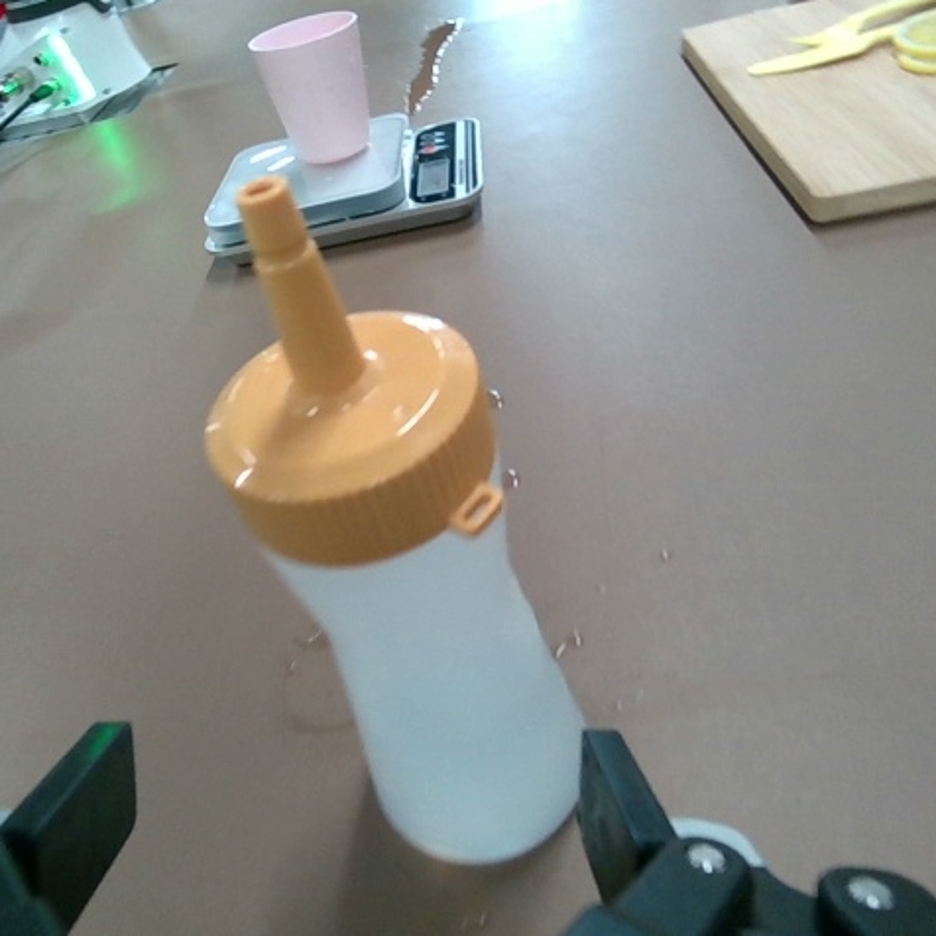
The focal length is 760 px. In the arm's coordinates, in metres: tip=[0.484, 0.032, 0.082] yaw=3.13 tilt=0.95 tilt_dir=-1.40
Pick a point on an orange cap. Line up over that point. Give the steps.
Orange cap: at (354, 435)
Spot straight below the gripper: (452, 881)
Offset right in the image ≈ 0.019 m (measured in the arm's xy plane; from this camera angle, the point appears left of the landing spot)
Offset up in the image ≈ 0.017 m
Image right, in the arm's axes = (cos(yaw), sin(yaw)) = (cos(3.13), sin(3.13)) = (-1.000, 0.012)
Image up, in the arm's axes = (-sin(yaw), cos(yaw)) = (-0.012, -1.000)
Move = offset right · image right + offset up · image up = 0.019 · (-1.000, 0.012) + 0.017 · (-0.012, -1.000) = (-0.019, -0.017) m
Target = tip + move = (0.484, 0.032) + (-0.019, -0.017) = (0.465, 0.015) m
Length of the move = √((-0.019)² + (-0.017)²) = 0.025 m
Lined up before the move (within 0.02 m)? 0.025 ≥ 0.02, so no
